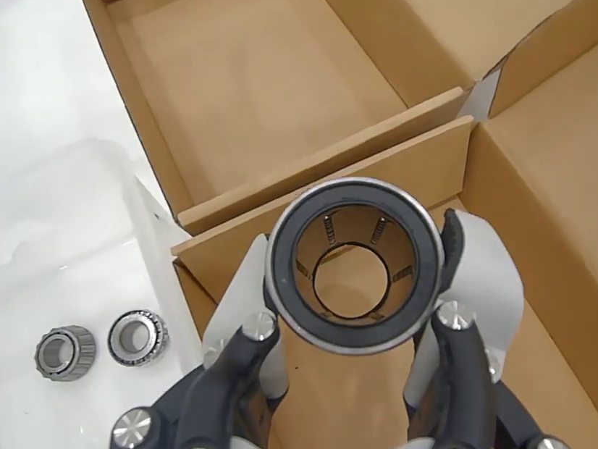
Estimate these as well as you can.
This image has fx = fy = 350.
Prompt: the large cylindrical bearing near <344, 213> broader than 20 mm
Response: yes

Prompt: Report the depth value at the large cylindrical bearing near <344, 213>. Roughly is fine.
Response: approx. 103 mm

